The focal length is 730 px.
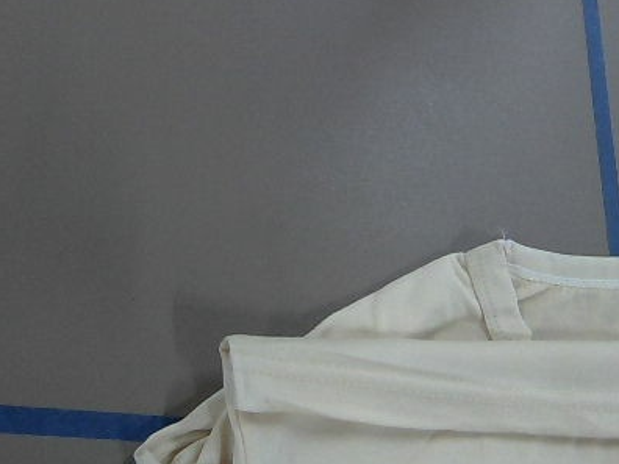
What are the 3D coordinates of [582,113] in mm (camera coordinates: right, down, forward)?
(142, -62, 383)

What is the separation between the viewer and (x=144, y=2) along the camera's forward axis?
332 mm

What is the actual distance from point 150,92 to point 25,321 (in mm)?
112

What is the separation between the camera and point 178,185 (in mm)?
314

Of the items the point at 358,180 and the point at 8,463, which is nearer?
the point at 8,463

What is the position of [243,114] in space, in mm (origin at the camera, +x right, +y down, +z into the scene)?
(-31, -54, 330)

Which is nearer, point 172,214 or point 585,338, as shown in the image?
point 172,214

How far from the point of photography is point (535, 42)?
387 mm

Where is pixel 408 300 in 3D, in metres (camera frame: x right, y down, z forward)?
(0.044, 0.030, 0.326)

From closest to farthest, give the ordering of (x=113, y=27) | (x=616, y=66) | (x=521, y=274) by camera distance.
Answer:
1. (x=113, y=27)
2. (x=521, y=274)
3. (x=616, y=66)

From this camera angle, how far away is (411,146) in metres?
0.350

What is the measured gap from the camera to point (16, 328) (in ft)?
0.922

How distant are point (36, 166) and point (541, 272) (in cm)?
23.3

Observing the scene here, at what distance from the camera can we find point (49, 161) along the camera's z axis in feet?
0.986

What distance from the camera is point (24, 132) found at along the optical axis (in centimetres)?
30.1

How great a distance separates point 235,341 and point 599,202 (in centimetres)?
20.1

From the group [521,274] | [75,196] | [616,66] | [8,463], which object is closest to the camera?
[8,463]

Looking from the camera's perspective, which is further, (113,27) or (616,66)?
(616,66)

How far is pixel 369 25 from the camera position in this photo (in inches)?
14.25

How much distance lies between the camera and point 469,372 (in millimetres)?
321

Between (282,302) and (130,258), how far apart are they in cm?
6.7

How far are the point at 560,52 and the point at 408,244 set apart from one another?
5.71 inches

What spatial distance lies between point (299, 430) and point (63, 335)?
10.1 centimetres
